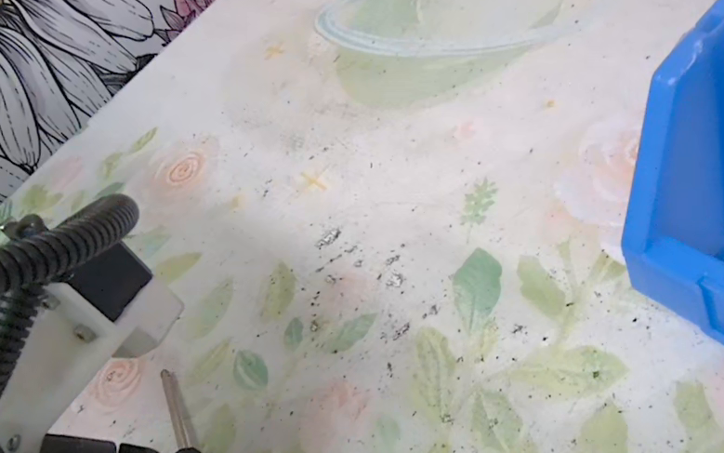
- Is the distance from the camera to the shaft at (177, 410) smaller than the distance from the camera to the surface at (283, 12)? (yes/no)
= yes
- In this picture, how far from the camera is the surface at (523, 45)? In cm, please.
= 46.4
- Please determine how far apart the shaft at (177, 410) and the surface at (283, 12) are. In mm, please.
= 388
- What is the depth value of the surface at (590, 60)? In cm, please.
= 42.0
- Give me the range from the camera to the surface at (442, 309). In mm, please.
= 356
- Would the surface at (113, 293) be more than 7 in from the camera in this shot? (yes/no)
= yes
